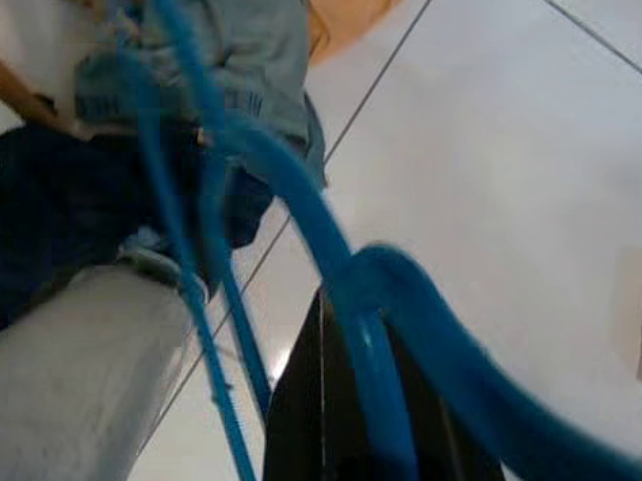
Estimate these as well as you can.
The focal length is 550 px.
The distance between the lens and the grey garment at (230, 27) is 57.2 cm.
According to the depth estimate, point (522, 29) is 66.4 cm from the camera.
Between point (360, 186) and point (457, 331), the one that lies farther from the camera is point (360, 186).
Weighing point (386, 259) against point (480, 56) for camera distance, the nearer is point (386, 259).
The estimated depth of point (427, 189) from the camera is 67.2 cm.
